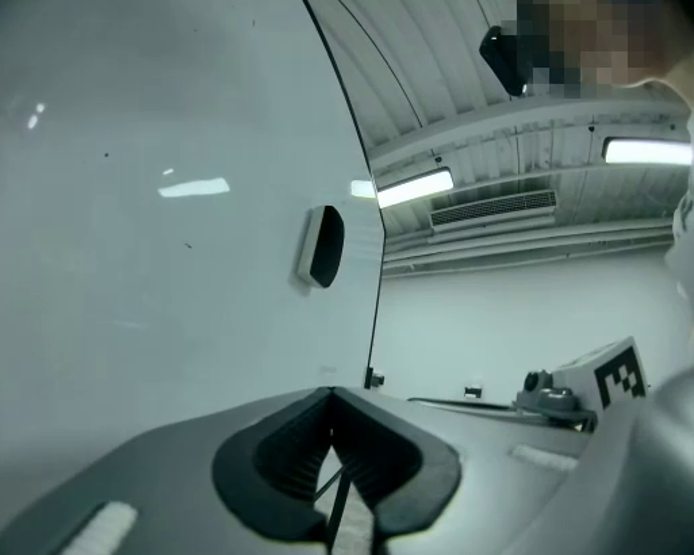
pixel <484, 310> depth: 2.04 metres
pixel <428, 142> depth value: 1.32 metres
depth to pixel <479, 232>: 1.88 metres
